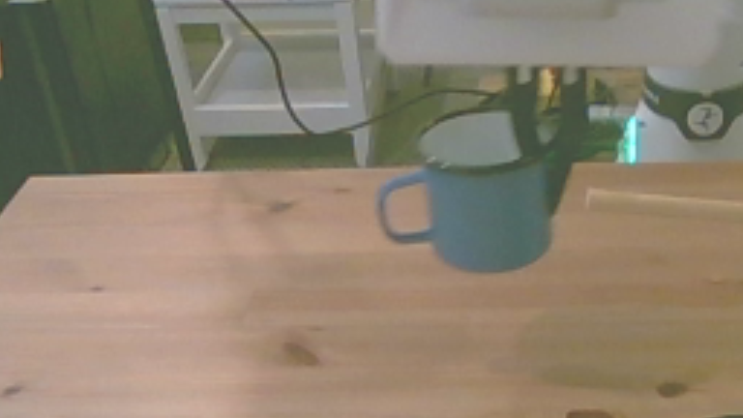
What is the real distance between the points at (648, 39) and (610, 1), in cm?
3.1
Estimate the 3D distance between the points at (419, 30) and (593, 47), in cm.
10.3
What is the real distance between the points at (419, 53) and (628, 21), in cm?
12.5
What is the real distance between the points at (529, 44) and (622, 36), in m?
0.055
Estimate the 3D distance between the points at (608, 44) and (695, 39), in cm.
5.0
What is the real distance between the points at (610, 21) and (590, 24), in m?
0.012
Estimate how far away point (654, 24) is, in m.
0.647
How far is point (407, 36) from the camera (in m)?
0.662
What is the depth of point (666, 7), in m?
0.642
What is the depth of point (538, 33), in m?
0.655
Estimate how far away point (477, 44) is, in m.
0.661
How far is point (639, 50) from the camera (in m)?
0.654
